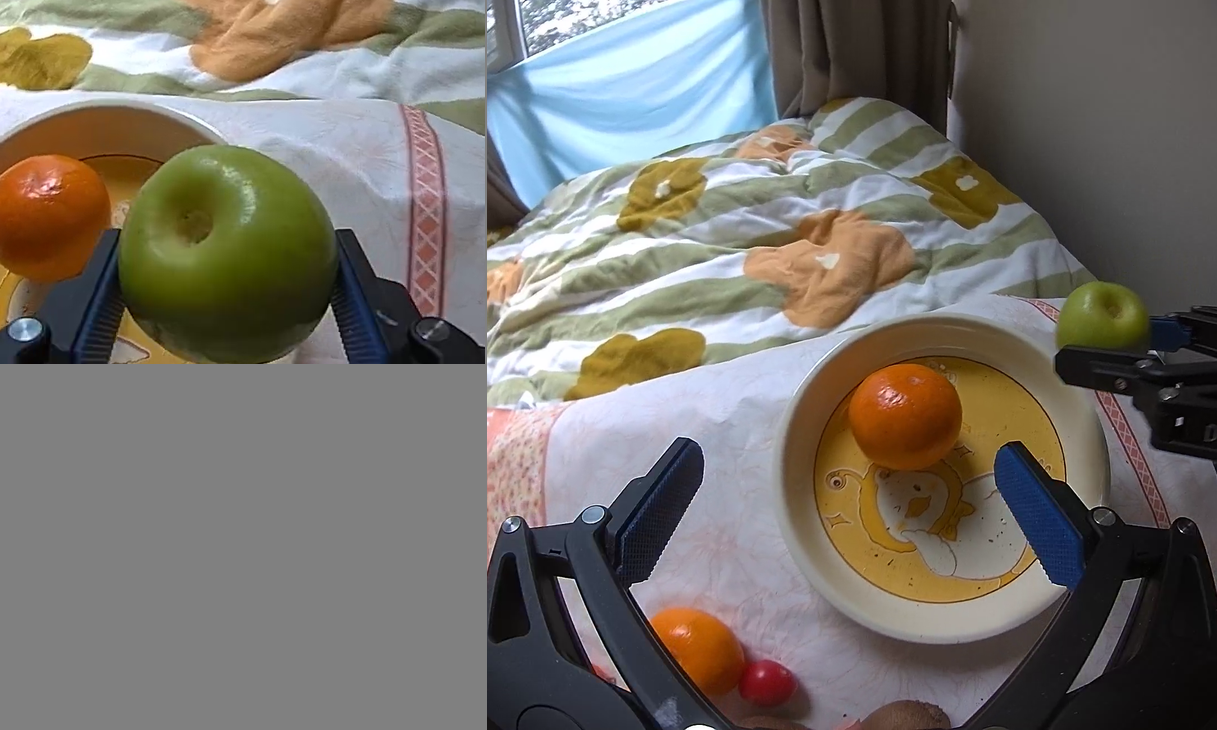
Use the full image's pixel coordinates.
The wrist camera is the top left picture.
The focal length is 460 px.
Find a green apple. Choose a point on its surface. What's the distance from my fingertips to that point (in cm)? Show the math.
Where the fingertips would meet: pixel (229, 250), depth ≈ 12.9 cm
Green apple: pixel (228, 252), depth ≈ 8.4 cm
Forward = object depth - fingertip depth = 8.4 - 12.9 = -4.5 cm
Right of the fingertips ≈ -0.1 cm
Down from the fingertips ≈ -1.2 cm
Straight-line distance = sqrt(forward^2 + right^2 + down^2) = sqrt((-4.5)^2 + (-0.1)^2 + (-1.2)^2) = 4.7 cm
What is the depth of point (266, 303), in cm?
8.2
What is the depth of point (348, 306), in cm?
9.0
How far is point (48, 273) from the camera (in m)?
0.180
